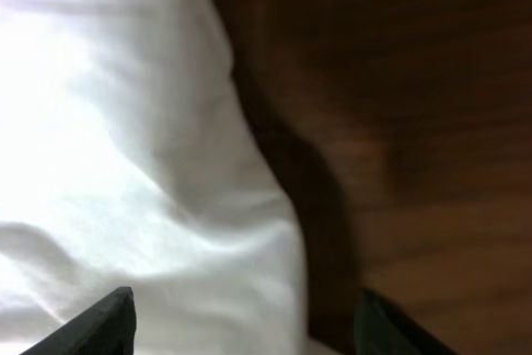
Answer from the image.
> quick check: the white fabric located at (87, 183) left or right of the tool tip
left
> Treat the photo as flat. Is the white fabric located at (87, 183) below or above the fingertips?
above
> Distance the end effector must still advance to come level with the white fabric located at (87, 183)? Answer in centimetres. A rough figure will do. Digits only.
5
